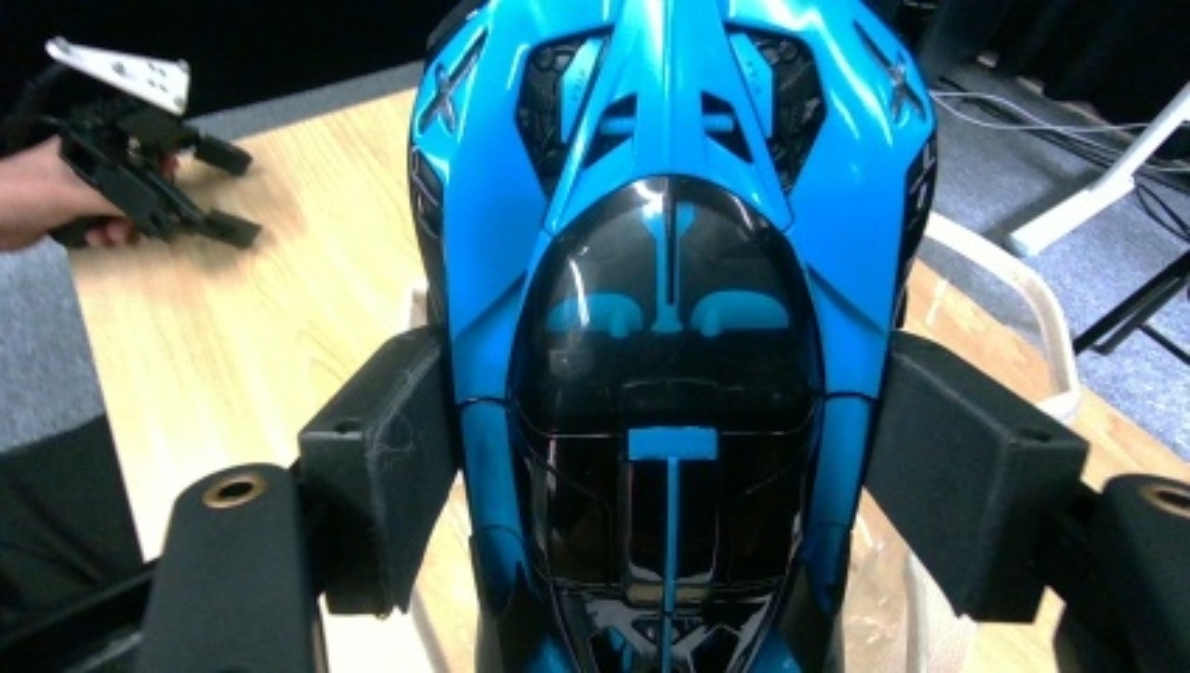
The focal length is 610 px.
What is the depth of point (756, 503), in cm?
8.4
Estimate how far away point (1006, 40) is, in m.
1.891
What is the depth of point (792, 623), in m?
0.091
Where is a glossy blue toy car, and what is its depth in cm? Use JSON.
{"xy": [672, 147], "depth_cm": 7.6}
